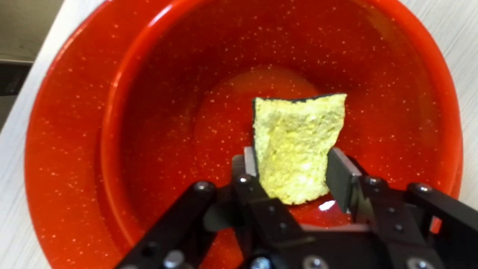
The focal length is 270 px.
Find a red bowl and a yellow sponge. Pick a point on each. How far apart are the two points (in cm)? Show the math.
Red bowl: pixel (221, 52), depth ~ 15.6 cm
Yellow sponge: pixel (297, 124), depth ~ 15.3 cm
Gap in the image plane ~ 5.9 cm
Depth gap = 15.6 - 15.3 = 0.3 cm
Total distance = sqrt(gap in the image plane**2 + depth gap**2) = sqrt(5.9**2 + 0.3**2) = 5.9 cm
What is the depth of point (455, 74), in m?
0.180
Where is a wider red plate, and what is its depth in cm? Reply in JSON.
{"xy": [90, 223], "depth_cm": 15.8}
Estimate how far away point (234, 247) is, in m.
0.184
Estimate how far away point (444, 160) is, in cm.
15.1
